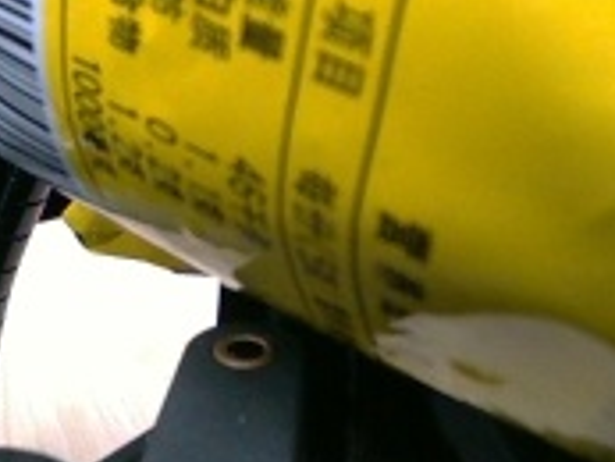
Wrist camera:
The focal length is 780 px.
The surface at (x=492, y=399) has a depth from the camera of 0.07m.
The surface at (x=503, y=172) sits 0.05m from the camera.
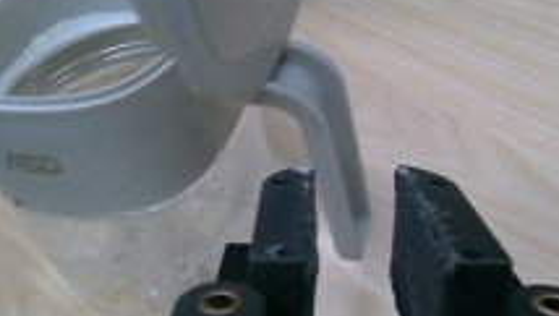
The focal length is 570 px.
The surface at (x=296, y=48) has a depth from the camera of 0.15m.
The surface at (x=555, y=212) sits 0.21m from the camera.
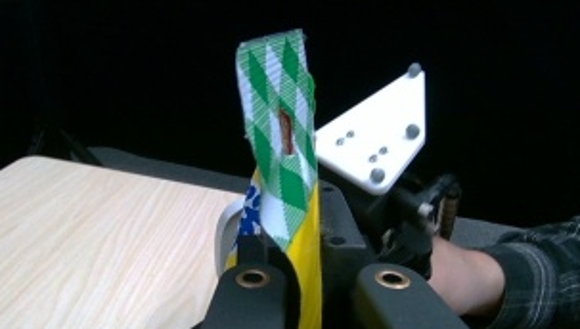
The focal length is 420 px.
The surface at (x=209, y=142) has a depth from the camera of 1.57m.
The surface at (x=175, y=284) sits 0.43m from the camera.
